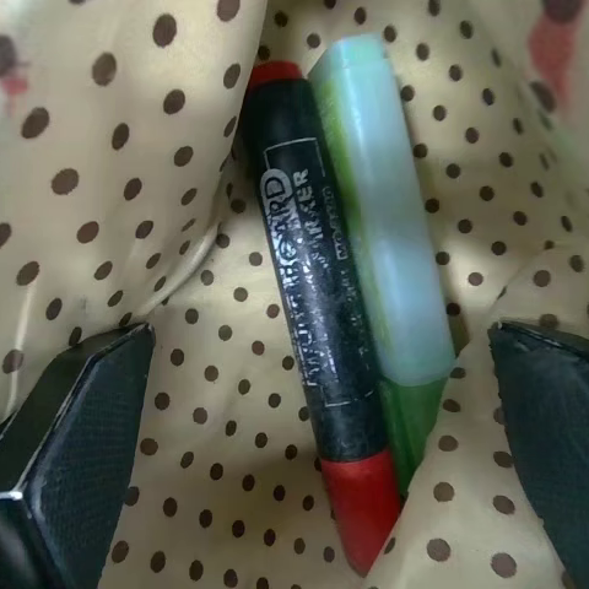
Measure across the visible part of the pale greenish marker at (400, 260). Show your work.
Real span ≈ 1.8 cm
Edges: (359, 269), (433, 253)
Apparent span = √((433 - 359)² + (269 - 253)²) = 76 px
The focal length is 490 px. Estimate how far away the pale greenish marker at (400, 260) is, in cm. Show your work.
Distance = focal length · real span / apparent span = 490 · 1.8 / 76 = 11.6 cm
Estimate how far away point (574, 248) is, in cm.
10.6
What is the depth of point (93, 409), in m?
0.070
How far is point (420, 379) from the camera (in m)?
0.112
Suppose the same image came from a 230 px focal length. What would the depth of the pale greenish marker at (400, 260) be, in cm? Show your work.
Distance = focal length · real span / apparent span = 230 · 1.8 / 76 = 5.4 cm
